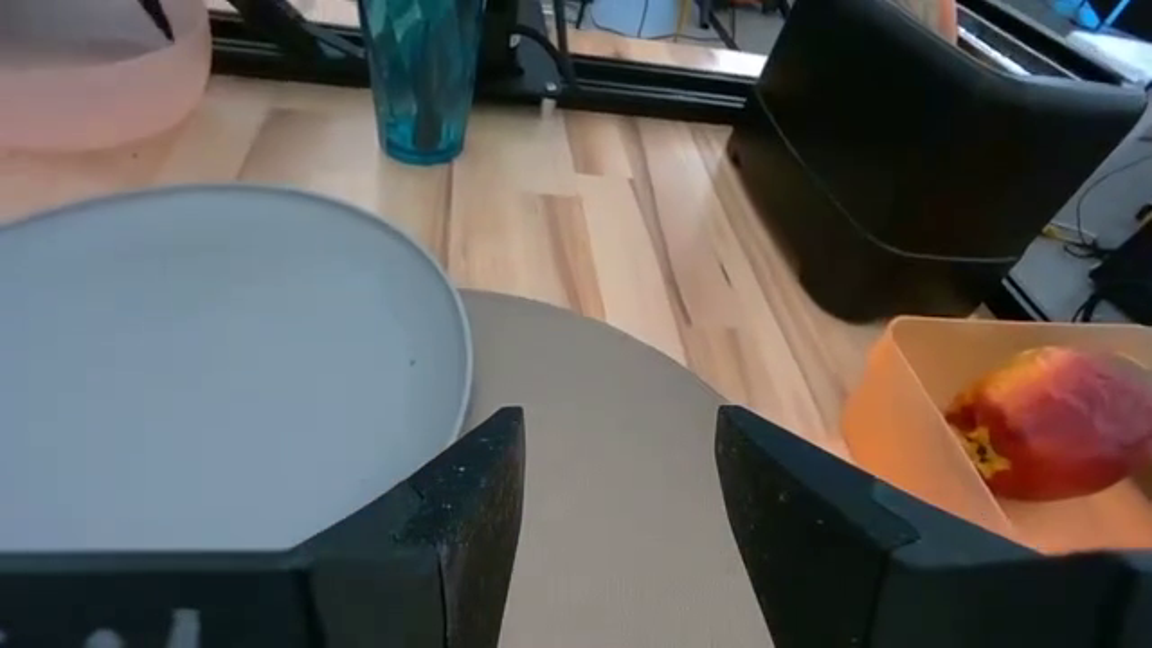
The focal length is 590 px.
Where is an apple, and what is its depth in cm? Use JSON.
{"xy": [1050, 420], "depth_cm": 25.7}
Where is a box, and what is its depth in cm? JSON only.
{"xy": [933, 353], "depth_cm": 31.3}
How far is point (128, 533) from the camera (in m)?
0.216
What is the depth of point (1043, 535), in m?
0.295
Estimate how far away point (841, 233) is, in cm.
36.9
